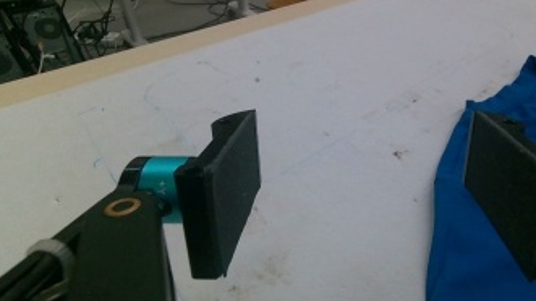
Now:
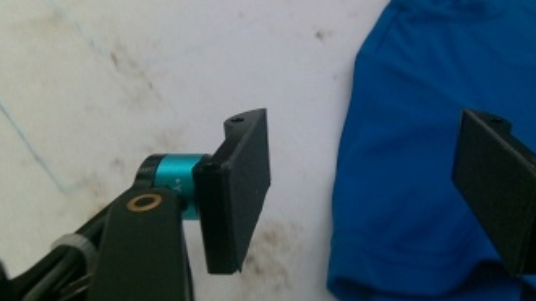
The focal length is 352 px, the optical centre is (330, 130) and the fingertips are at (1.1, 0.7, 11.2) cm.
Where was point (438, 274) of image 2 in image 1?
out of view
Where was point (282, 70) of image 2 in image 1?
[367, 192]
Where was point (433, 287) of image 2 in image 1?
out of view
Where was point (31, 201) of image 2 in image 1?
out of view
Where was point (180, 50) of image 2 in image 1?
[277, 173]
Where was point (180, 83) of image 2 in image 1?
[279, 207]
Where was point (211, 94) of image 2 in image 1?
[308, 219]
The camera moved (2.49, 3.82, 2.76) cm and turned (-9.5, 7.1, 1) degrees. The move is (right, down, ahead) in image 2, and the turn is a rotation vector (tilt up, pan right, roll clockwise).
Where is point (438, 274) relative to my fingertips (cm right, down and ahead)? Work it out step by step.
In image 1: out of view, so can't triangulate
Estimated depth ≈ 13.7 cm
Right of the camera = (x − centre x) × depth ÷ focal length = (438 − 330) × 13.7 ÷ 352 = 4.2 cm
Down from the camera = (y − centre y) × depth ÷ focal length = (274 − 130) × 13.7 ÷ 352 = 5.6 cm
Offset = (right, down, depth) − fingertips = (4.2, 5.6, 13.7) − (1.1, 0.7, 11.2) = (3.1, 4.9, 2.5) cm
Would closing now pinch that exact spot? no
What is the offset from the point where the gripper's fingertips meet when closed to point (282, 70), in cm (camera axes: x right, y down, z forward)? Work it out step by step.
In image 1: (367, 192)
Lens distortion: small
Without the rotation = (367, 192) rotated by (9.5, -7.1, -1) degrees = (323, 133)
Disparity in y = 133 − 70 = 63 px
Pixels from centre = 133 − 130 = 3 px
Depth = (focal length × move down − pixels from centre × move ahead) ÷ disparity = (352 × 3.82 − 3 × 2.76) ÷ 63 = (1344.64 − 8.28) ÷ 63 = 1336.36 ÷ 63 = 21.2 cm
Right of the camera = (x − centre x) × depth ÷ focal length = (282 − 330) × 21.2 ÷ 352 = -2.9 cm
Down from the camera = (y − centre y) × depth ÷ focal length = (70 − 130) × 21.2 ÷ 352 = -3.6 cm
Offset = (right, down, depth) − fingertips = (-2.9, -3.6, 21.2) − (1.1, 0.7, 11.2) = (-4.0, -4.3, 10.0) cm
Would closing now pinch that exact spot? no
